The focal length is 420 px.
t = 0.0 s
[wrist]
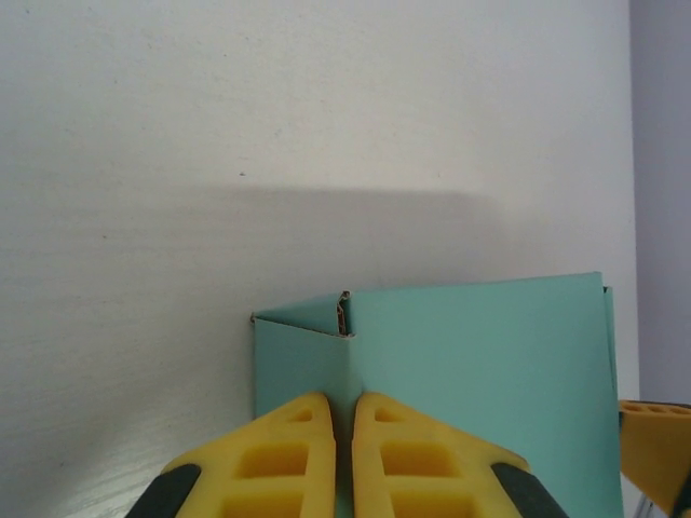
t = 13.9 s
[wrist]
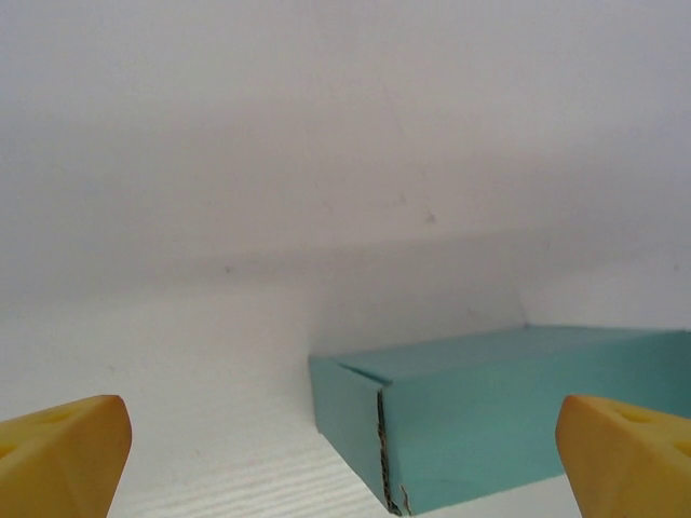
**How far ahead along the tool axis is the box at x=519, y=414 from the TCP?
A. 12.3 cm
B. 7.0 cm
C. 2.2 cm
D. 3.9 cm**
D. 3.9 cm

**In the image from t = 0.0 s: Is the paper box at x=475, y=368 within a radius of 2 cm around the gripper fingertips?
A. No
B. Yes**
A. No

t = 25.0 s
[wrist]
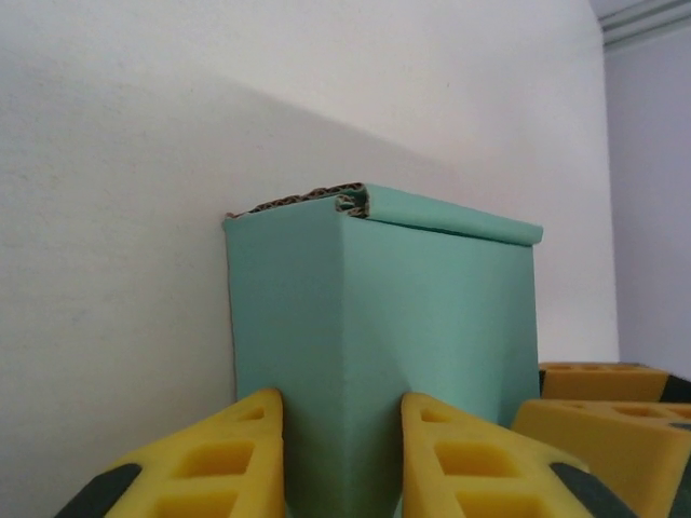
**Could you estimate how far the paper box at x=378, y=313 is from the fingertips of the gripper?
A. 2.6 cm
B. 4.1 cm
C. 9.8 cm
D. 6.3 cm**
A. 2.6 cm

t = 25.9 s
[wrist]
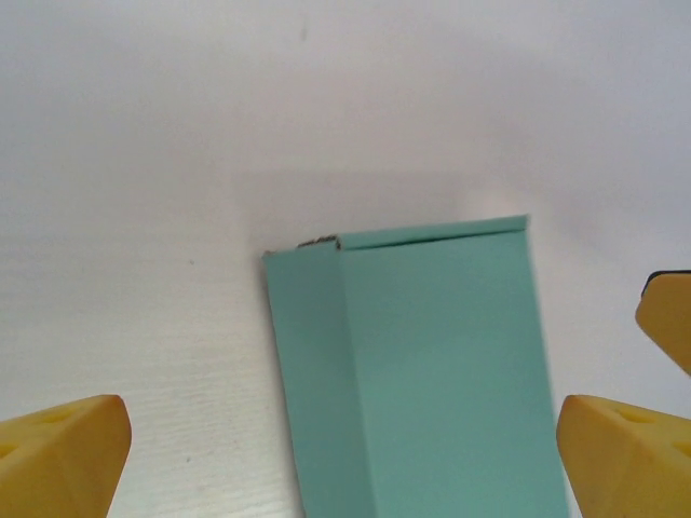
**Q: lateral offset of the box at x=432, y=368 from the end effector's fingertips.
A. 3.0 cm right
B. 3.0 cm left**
A. 3.0 cm right

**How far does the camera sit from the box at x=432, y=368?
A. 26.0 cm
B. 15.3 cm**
B. 15.3 cm

